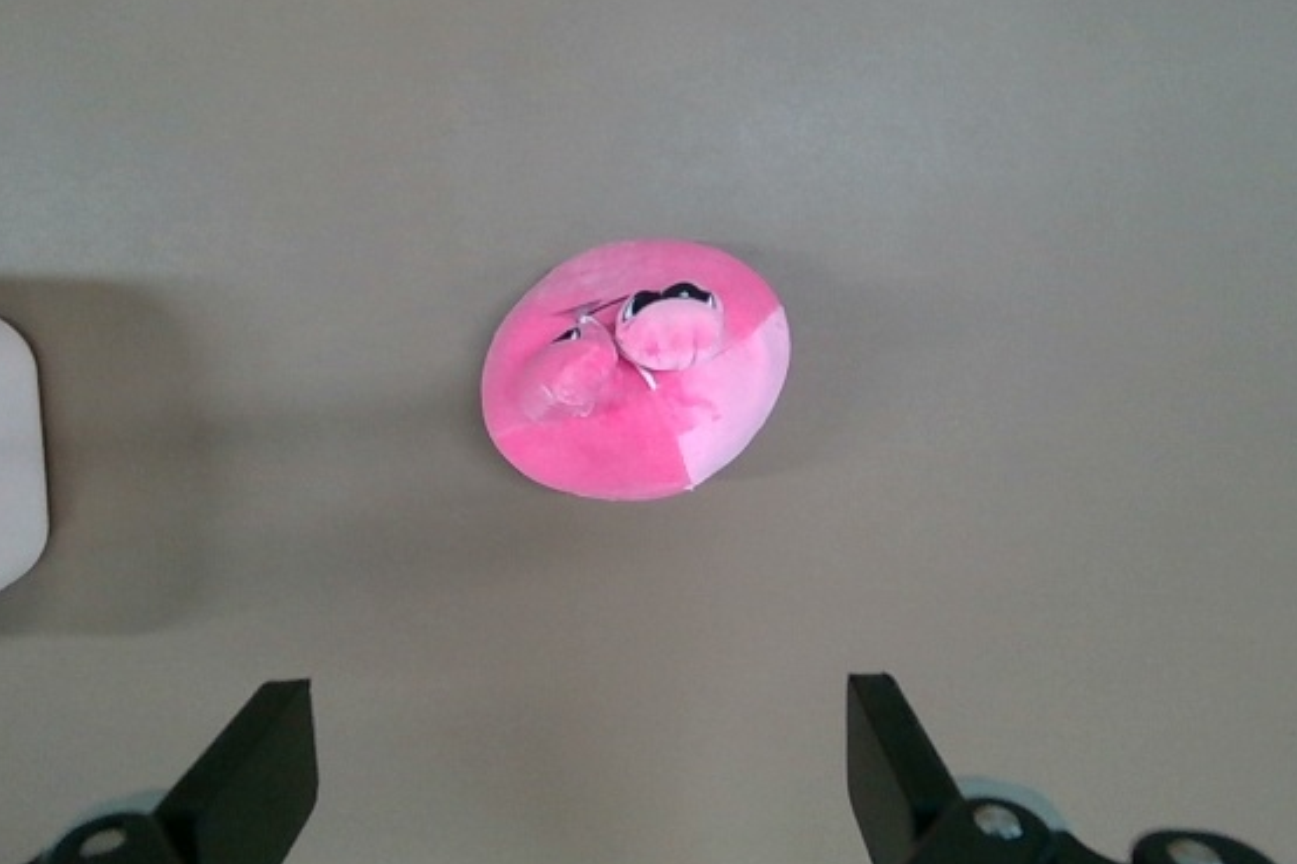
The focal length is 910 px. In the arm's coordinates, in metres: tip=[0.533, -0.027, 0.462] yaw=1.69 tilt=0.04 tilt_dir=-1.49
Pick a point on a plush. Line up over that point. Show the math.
Plush: at (633, 373)
Going straight down, the gripper lands at: (642, 409)
Error right in the image ≈ -0.004 m
Error up in the image ≈ 0.020 m
Image right, in the arm's axes = (cos(yaw), sin(yaw)) = (cos(1.69), sin(1.69)) = (-0.119, 0.993)
Image up, in the arm's axes = (-sin(yaw), cos(yaw)) = (-0.993, -0.119)
Move = error right * image right + error up * image up = -0.004 * (-0.119, 0.993) + 0.020 * (-0.993, -0.119) = (-0.019, -0.006) m
Target = tip + move = (0.533, -0.027) + (-0.019, -0.006) = (0.514, -0.033) m
Length of the move = sqrt((-0.019)^2 + (-0.006)^2) = 0.01992 m
Lined up to begin with (within 0.02 m)? 0.01992 < 0.02, so yes
